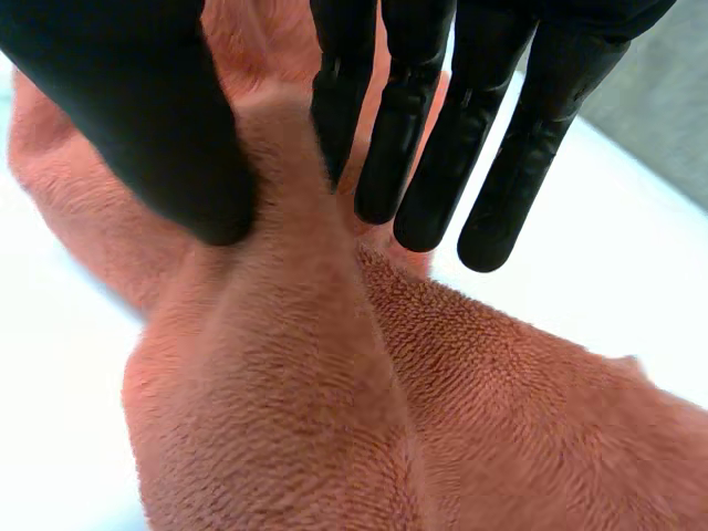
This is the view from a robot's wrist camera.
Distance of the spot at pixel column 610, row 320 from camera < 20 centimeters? no
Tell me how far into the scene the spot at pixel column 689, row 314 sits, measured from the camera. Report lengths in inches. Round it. It's roughly 14 inches from the lens.
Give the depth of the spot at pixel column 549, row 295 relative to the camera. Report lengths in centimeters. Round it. Somewhere near 30 centimeters.
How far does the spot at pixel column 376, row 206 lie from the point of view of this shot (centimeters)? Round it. About 14 centimeters.
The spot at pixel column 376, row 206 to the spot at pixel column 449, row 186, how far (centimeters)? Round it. Roughly 3 centimeters in a straight line.
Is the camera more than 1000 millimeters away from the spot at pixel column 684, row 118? no
